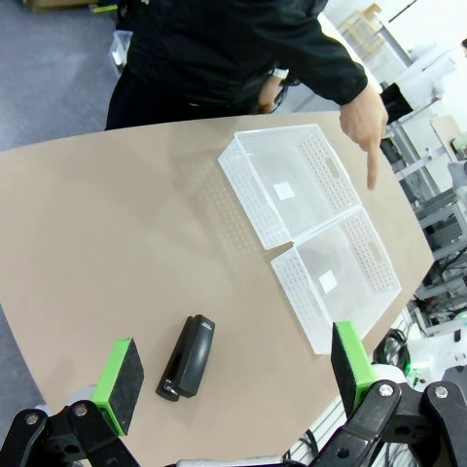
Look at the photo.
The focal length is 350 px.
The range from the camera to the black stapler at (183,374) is 407 mm.
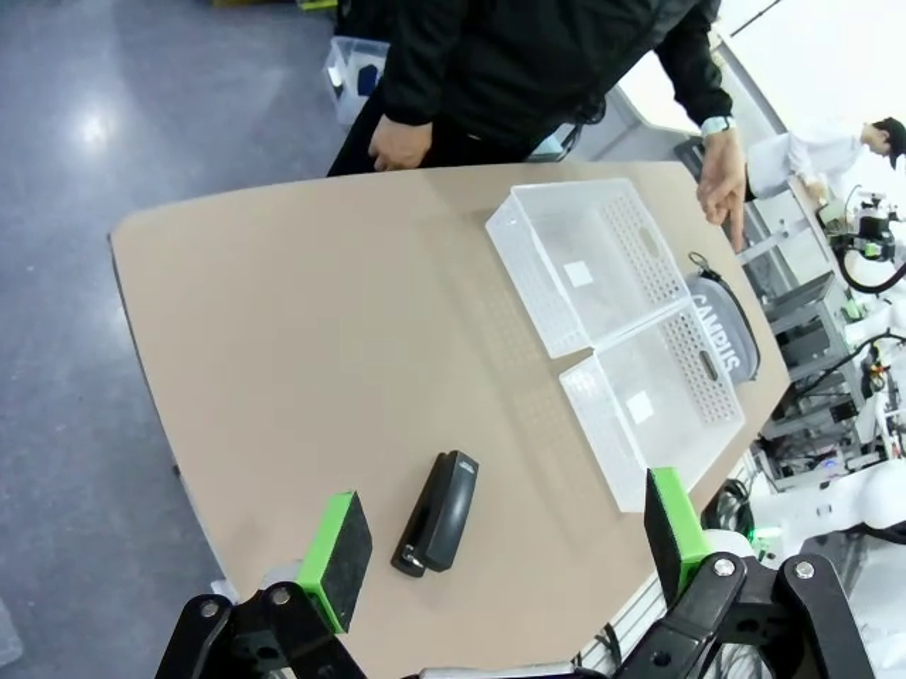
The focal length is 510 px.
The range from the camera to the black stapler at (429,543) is 400 mm.
